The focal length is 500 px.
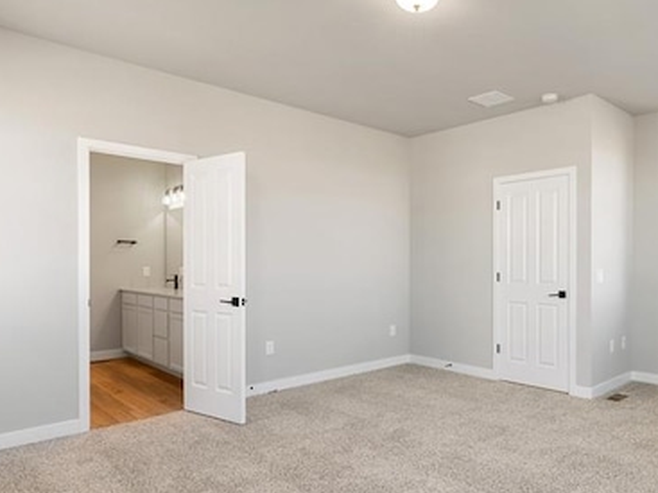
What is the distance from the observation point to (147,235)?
725 centimetres

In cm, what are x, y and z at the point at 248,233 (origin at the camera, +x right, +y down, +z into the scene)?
(-72, -10, 489)

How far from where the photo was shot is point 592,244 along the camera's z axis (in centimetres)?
433

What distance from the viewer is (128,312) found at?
6.67 meters

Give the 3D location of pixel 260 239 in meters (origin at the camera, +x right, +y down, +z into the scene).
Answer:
(-0.61, -0.05, 4.95)

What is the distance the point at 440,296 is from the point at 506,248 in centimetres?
106

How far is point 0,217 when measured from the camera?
3656 millimetres

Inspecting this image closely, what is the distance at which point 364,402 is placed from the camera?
438 centimetres

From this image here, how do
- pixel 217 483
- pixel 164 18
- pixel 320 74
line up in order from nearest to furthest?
pixel 217 483, pixel 164 18, pixel 320 74

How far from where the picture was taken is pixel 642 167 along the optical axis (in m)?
4.87

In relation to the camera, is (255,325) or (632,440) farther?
(255,325)

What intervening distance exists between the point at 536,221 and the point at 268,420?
10.3 feet

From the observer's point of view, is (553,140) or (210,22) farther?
(553,140)

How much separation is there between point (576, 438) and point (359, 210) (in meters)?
3.31

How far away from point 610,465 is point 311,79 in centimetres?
366

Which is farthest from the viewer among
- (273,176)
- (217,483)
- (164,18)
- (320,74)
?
(273,176)

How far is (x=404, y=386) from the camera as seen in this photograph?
489 centimetres

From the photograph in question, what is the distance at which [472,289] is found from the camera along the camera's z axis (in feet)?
17.8

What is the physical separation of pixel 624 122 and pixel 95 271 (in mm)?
6377

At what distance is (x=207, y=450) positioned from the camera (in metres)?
3.39

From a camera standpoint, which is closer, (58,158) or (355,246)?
(58,158)

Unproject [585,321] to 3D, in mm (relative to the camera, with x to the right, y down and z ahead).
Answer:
(2369, 695, 4327)

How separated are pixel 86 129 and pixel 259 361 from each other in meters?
2.37
